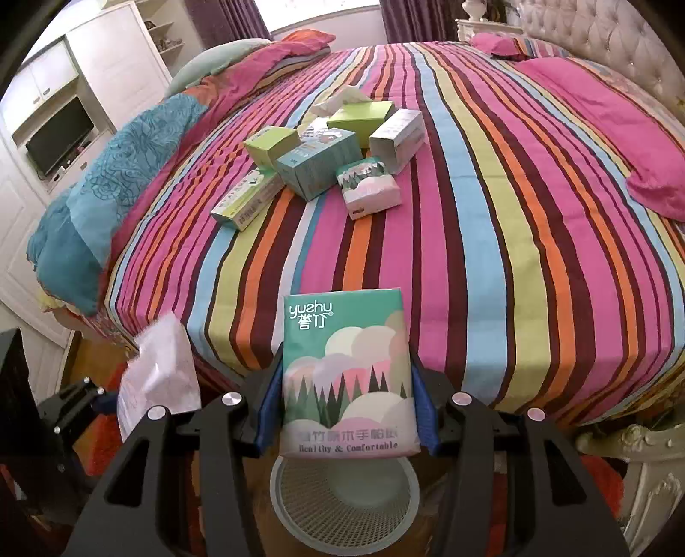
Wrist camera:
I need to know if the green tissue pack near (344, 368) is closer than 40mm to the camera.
no
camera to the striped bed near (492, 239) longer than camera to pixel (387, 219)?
no
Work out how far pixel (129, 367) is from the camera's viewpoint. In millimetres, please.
Pixel (129, 367) sits about 107mm away.
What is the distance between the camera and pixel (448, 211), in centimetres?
The depth is 22.5cm.
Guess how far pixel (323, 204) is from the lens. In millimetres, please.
That's 272mm.
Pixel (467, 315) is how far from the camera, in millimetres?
Around 176mm.
